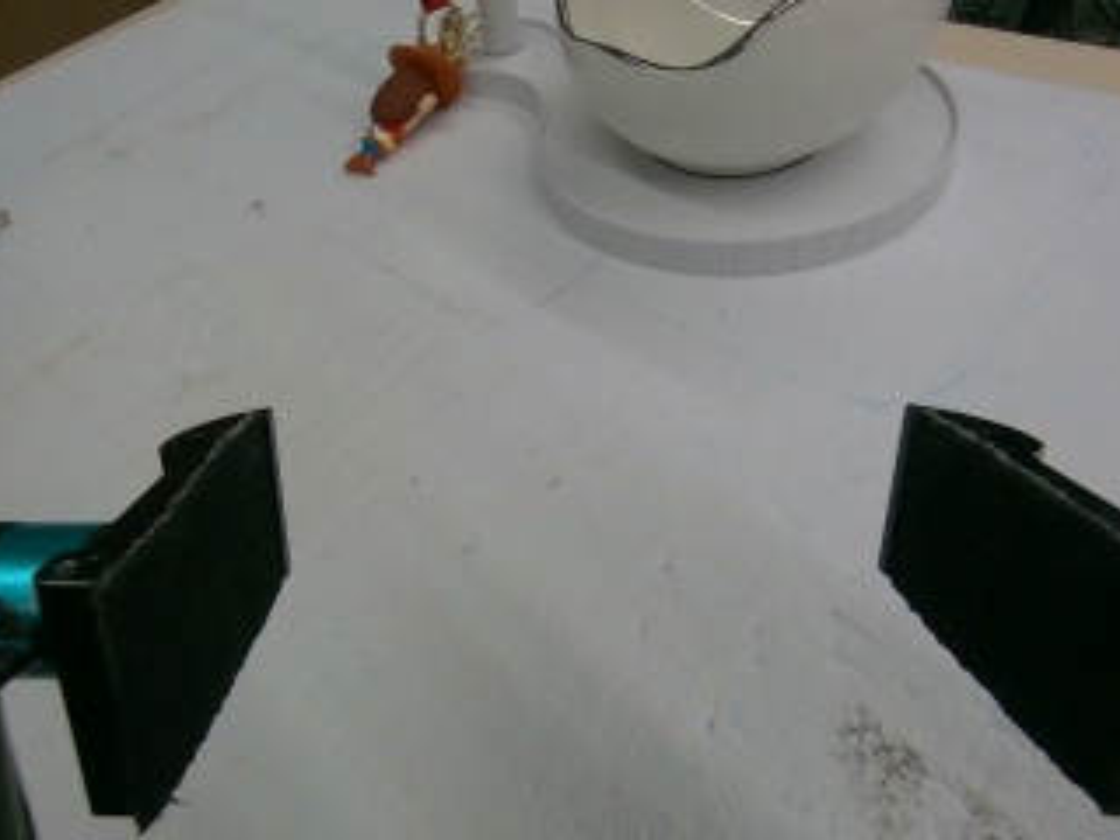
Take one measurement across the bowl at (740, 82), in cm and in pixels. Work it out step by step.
Real span ≈ 10.7 cm
Opposite edges: (579, 87), (901, 87)
Span in the image = 901 - 579 = 322 px
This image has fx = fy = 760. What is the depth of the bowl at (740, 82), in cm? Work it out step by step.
Depth = focal length × real span / span in the image = 760 × 10.7 / 322 = 25.3 cm
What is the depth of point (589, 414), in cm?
24.3
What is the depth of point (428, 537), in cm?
22.3
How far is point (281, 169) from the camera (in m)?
0.377
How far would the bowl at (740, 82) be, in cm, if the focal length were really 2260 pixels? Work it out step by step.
Depth = focal length × real span / span in the image = 2260 × 10.7 / 322 = 75.1 cm
